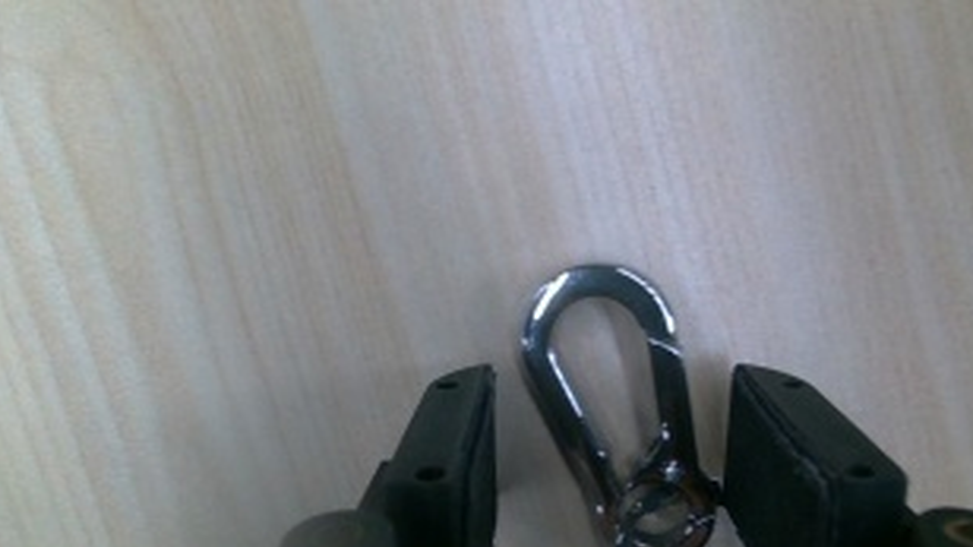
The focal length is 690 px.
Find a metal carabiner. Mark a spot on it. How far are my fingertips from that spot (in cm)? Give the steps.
Where the fingertips would meet: at (606, 419), depth ≈ 11.2 cm
Metal carabiner: at (668, 488), depth ≈ 11.1 cm
Forward = object depth - fingertip depth = 11.1 - 11.2 = -0.1 cm
Right of the fingertips ≈ 1.0 cm
Down from the fingertips ≈ 1.1 cm
Total distance = sqrt(forward^2 + right^2 + down^2) = sqrt((-0.1)^2 + 1.0^2 + 1.1^2) = 1.5 cm
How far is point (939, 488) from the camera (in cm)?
11.8
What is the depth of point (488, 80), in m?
0.104
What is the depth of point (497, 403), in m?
0.111
